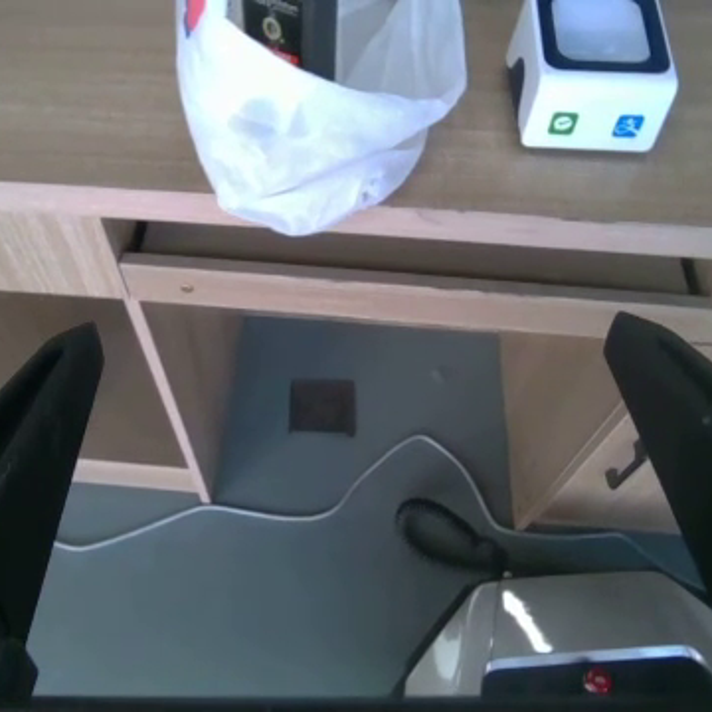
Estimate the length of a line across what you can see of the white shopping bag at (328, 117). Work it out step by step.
Real size ≈ 17.5 cm
Edges: (184, 117), (444, 117)
Size in pixels = 444 - 184 = 260 px
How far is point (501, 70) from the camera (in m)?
0.53
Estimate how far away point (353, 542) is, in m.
1.04
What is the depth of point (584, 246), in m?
0.46
